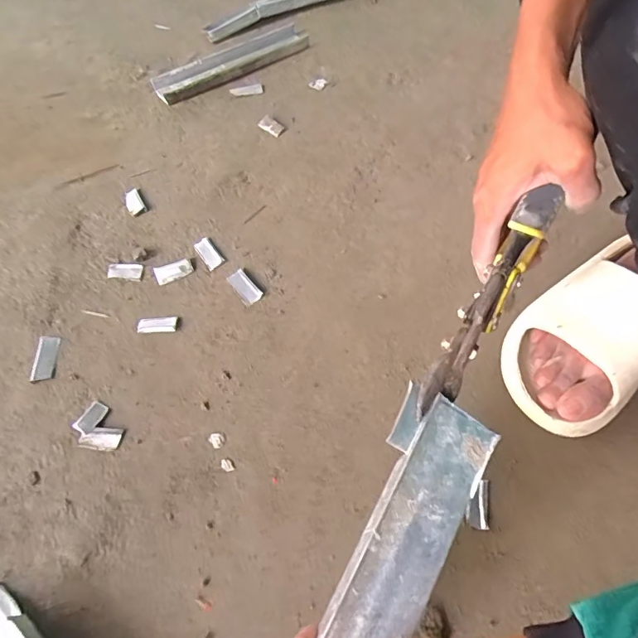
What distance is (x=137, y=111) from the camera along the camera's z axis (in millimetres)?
684

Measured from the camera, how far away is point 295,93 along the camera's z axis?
0.66 m

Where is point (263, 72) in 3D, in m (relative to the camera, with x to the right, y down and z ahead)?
(-0.084, -0.374, 0.699)

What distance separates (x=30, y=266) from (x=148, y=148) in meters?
0.22

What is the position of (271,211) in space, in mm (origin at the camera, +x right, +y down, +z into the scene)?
(-58, -132, 565)

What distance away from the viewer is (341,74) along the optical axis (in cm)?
68.1

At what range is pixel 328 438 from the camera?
0.43 metres

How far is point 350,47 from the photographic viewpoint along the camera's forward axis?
71.7 centimetres

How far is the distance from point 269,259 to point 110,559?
328 millimetres

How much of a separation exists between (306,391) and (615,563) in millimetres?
292

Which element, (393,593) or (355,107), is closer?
(393,593)

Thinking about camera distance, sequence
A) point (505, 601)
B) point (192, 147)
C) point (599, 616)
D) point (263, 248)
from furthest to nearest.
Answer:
point (192, 147) > point (263, 248) > point (505, 601) > point (599, 616)

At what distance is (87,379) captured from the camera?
18.38 inches

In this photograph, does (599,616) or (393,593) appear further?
(393,593)

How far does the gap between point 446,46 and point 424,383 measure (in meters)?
0.62

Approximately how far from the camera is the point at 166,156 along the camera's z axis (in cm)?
62.5

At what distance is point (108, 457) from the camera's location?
0.43 m

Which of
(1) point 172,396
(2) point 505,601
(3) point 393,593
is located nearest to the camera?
(3) point 393,593

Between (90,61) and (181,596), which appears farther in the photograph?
(90,61)

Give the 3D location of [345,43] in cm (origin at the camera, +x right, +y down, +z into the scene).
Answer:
(4.1, -43.2, 72.3)

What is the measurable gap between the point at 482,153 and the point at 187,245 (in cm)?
38.9

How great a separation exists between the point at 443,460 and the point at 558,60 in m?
0.26

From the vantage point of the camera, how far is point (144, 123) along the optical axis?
2.183ft
